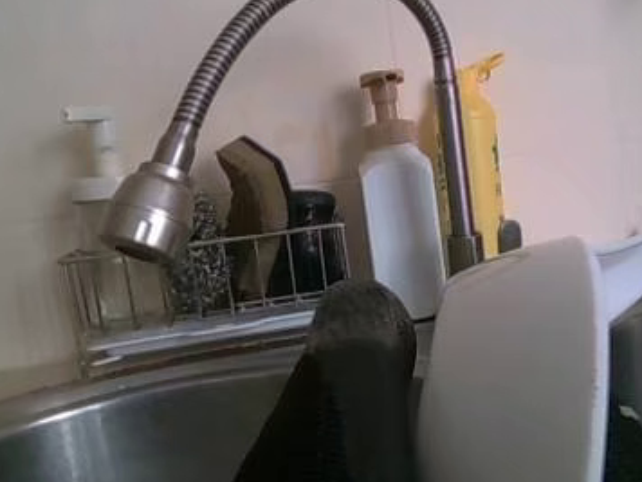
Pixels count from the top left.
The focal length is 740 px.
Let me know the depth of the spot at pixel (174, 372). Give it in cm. 51.3 centimeters.
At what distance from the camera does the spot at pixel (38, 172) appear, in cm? 57.0 centimeters.
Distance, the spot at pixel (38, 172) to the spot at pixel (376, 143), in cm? 25.6 centimeters.
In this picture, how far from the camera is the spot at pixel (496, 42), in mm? 604 millimeters.
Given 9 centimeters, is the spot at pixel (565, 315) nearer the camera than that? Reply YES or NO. YES.
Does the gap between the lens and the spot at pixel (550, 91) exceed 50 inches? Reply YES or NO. NO.
